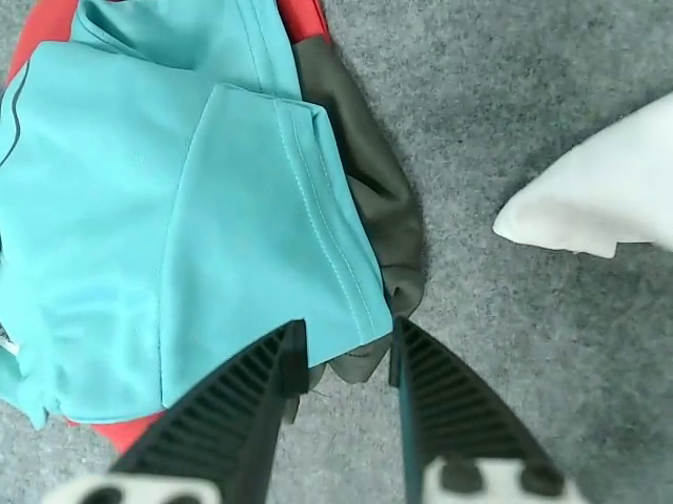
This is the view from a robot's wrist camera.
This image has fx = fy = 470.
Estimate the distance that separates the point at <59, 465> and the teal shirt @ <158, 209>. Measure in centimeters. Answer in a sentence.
I'd say 20.1 cm.
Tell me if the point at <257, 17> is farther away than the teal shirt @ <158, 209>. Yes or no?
yes
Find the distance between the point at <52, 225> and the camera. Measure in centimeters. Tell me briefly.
18.8 cm, roughly.
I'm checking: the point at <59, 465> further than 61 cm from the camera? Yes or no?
no
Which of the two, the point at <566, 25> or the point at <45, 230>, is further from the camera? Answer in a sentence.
The point at <566, 25> is farther.
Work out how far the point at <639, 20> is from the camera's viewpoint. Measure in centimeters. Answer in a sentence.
The camera is 22.4 cm from the point at <639, 20>.
